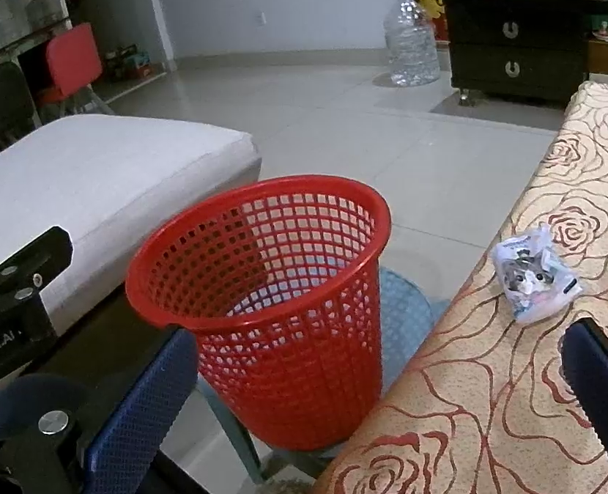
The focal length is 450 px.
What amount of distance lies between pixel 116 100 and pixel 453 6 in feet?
9.163

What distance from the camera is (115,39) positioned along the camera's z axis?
397.3 cm

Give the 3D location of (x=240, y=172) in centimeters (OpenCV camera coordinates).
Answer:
(-9.5, -10.7, 65.7)

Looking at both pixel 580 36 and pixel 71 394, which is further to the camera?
pixel 580 36

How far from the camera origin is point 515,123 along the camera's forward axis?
4.495ft

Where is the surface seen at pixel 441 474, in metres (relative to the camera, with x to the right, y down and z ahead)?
(0.071, 0.129, 0.221)

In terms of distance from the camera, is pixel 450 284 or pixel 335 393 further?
pixel 450 284

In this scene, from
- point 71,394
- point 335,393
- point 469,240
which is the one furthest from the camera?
point 469,240

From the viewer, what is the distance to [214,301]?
434mm

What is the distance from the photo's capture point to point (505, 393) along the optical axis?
25.1 cm

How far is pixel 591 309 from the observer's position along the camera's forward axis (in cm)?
27.6

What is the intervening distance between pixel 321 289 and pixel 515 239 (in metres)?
0.159

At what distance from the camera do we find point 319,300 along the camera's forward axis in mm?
261

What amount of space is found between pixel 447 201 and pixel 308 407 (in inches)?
35.56

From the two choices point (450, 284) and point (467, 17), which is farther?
point (467, 17)

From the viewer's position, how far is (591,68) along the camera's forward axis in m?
1.155

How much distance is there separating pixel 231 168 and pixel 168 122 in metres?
0.180

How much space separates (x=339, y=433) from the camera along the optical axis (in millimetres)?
368

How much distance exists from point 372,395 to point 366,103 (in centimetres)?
161.2

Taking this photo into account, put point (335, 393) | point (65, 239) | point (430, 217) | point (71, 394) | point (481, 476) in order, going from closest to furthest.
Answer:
point (65, 239) → point (481, 476) → point (71, 394) → point (335, 393) → point (430, 217)

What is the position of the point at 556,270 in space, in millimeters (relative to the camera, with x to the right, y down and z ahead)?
(176, 20, 284)

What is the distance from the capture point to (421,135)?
145.2cm

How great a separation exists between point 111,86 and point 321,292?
419.3cm
